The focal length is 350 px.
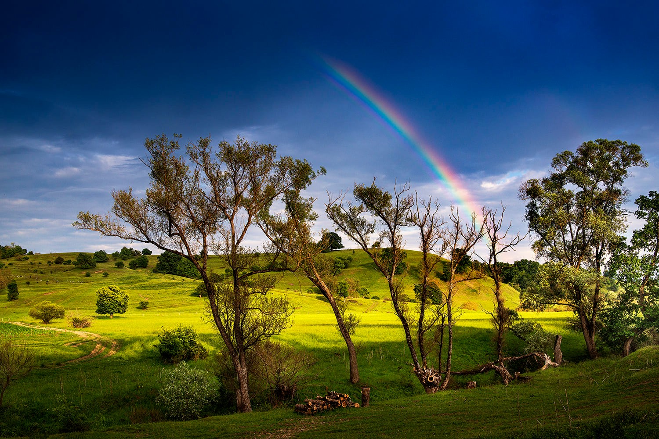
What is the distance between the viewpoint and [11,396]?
24.0m

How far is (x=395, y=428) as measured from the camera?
54.4ft

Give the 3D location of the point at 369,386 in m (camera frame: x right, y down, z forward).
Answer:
(3.45, 14.45, 30.58)

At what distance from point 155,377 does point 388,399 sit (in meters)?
19.9

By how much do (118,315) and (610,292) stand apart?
80810mm

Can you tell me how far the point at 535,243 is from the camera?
38.8 m

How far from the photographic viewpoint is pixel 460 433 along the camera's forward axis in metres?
14.7

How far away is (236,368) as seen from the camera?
2369cm

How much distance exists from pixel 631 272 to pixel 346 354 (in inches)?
1144

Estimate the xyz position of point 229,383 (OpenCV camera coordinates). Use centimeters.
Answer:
(-722, 1184, 2539)

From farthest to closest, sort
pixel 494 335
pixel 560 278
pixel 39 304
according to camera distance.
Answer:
pixel 39 304 → pixel 494 335 → pixel 560 278

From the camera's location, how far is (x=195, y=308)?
77875mm

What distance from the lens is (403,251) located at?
30.8 metres

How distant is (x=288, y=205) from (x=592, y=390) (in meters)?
23.8

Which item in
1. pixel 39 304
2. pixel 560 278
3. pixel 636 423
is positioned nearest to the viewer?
pixel 636 423

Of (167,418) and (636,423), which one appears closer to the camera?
(636,423)

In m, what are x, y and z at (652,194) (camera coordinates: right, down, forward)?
(32.18, -2.52, 35.19)

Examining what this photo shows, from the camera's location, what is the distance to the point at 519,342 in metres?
43.0

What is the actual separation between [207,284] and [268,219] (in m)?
7.16

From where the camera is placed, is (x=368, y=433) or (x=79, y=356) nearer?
(x=368, y=433)

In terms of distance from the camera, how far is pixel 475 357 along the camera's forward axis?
39719 millimetres

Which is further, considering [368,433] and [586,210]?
[586,210]

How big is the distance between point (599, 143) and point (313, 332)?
132 ft
